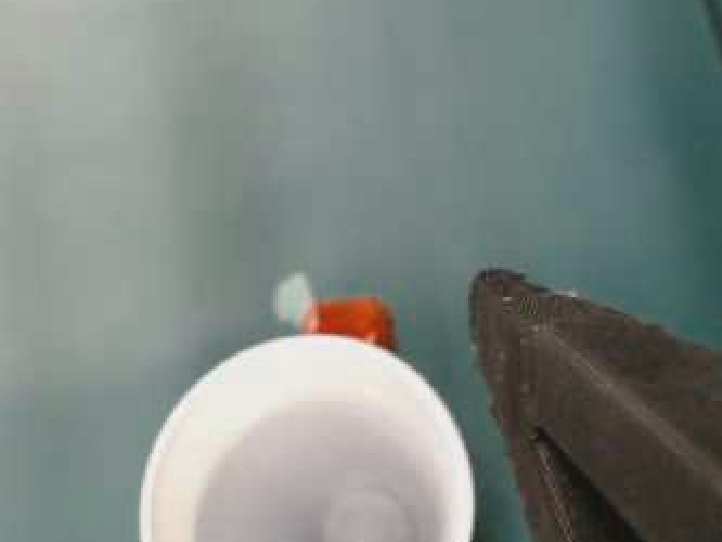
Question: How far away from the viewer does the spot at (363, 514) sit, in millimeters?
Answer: 389 millimeters.

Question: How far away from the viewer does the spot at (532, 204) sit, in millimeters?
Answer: 437 millimeters.

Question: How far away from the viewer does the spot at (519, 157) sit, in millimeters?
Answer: 445 millimeters.

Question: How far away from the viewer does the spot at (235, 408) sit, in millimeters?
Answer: 342 millimeters.

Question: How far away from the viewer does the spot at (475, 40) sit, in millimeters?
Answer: 465 millimeters.

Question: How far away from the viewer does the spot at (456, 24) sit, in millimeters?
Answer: 468 millimeters.

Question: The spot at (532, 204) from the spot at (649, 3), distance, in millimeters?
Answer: 86 millimeters.

